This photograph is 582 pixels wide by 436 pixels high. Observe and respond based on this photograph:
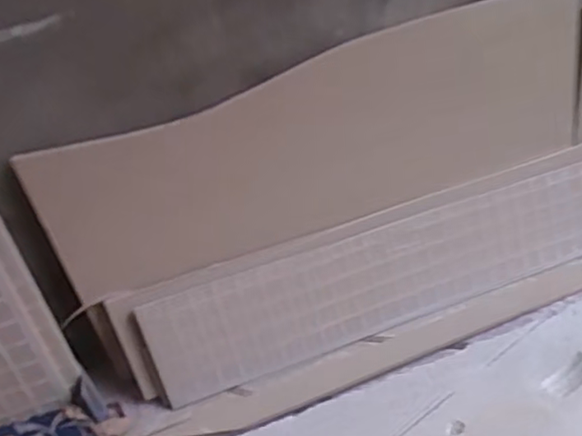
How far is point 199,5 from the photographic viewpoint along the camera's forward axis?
1.967ft

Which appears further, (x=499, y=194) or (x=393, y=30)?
(x=499, y=194)

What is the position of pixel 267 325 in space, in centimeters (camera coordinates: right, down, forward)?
(-2.5, 11.8, 68.9)

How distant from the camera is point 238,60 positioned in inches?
25.03

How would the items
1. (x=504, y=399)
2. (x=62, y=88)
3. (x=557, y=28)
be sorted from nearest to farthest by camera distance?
1. (x=504, y=399)
2. (x=62, y=88)
3. (x=557, y=28)

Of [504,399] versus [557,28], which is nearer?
[504,399]

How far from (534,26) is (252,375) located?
500mm

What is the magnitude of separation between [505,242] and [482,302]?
0.077m

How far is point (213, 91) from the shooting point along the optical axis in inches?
24.80

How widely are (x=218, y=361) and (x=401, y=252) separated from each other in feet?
0.773

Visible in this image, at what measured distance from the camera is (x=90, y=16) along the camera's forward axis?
0.603 m

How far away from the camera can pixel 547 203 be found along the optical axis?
72.5cm

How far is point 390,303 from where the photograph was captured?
71.8 cm

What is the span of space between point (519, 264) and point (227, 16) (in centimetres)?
42.9

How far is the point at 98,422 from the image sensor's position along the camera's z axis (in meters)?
0.657

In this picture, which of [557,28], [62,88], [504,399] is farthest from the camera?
[557,28]

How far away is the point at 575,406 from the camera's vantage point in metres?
0.514

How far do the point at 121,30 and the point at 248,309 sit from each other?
29.3 centimetres

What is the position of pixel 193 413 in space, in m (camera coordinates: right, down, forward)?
(-0.103, 0.210, 0.680)

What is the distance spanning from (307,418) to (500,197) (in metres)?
0.348

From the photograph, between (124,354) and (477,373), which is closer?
(477,373)

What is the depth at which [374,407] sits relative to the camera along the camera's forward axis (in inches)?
21.68

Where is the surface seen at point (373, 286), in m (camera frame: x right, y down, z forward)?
(0.095, 0.079, 0.712)
